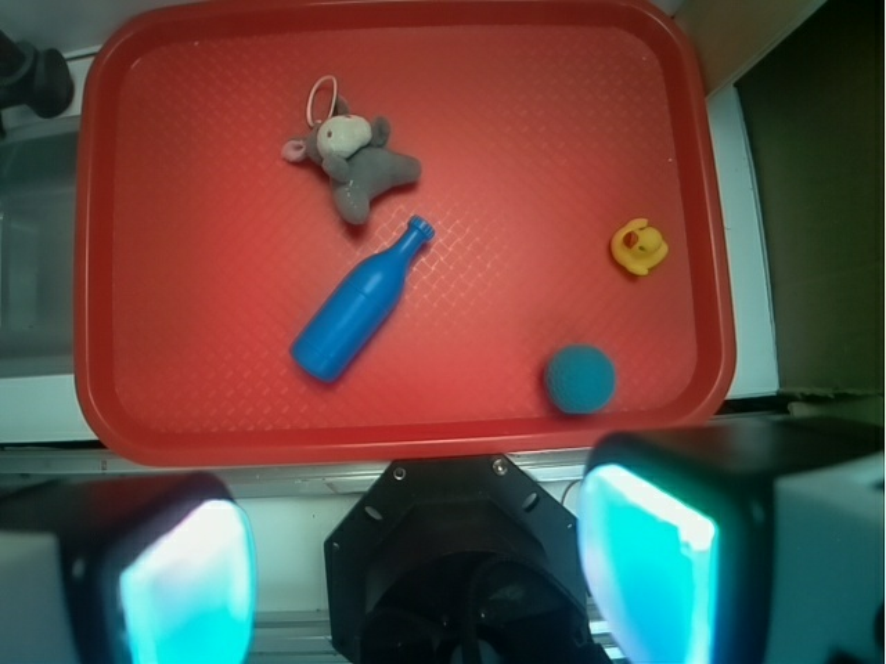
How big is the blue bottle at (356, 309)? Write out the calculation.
Real size ≈ 11.0 cm
Edge pixels: (306, 371), (427, 221)
Size in pixels = √((427 - 306)² + (371 - 221)²) = 193 px
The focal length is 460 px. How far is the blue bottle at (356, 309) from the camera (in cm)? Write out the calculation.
Depth = focal length · real size / size in pixels = 460 · 11.0 / 193 = 26.2 cm
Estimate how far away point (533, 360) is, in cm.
28.2
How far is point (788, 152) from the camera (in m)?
0.271
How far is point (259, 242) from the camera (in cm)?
28.4
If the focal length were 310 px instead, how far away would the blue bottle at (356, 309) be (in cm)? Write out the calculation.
Depth = focal length · real size / size in pixels = 310 · 11.0 / 193 = 17.7 cm
